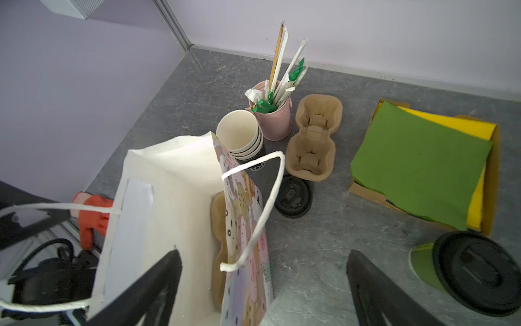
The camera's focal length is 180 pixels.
(1) If the camera swivels sideways, in which direction, right or left, does the takeout coffee get centred before it is lost?
Solution: right
(2) Which direction, left or right, in the image should the loose black lid be carried to place it onto the takeout coffee?
Solution: right
(3) With a depth crop keeping only points closer than some threshold, which of the loose black lid or the takeout coffee could be kept while the other is removed?
Solution: the takeout coffee
(4) Which fits the blank to make this false, closer to or farther from: 'the brown pulp cup carrier is ___ the camera than the takeout coffee'?
Solution: closer to
(5) Splitting the photo into two halves along a vertical line through the gripper, is the loose black lid found in the left or right part?
Solution: right
